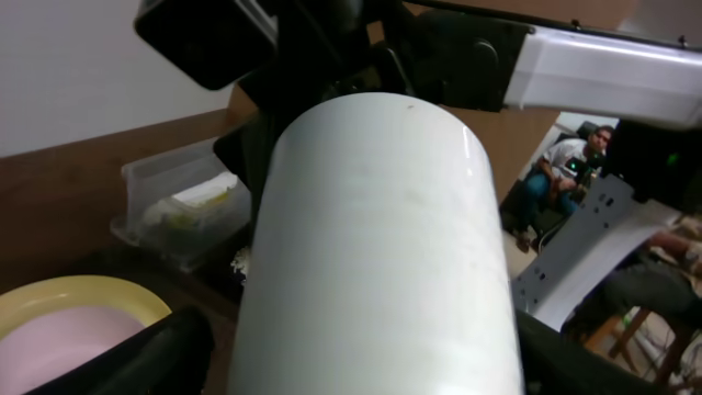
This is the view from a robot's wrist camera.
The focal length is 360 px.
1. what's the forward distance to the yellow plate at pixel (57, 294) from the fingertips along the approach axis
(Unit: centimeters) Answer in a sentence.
The axial distance from the jaws to the yellow plate at pixel (57, 294) is 22.4 centimeters.
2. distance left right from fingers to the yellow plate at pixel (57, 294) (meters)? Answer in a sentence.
To line the gripper up with the yellow plate at pixel (57, 294), it needs to move 0.320 meters left.
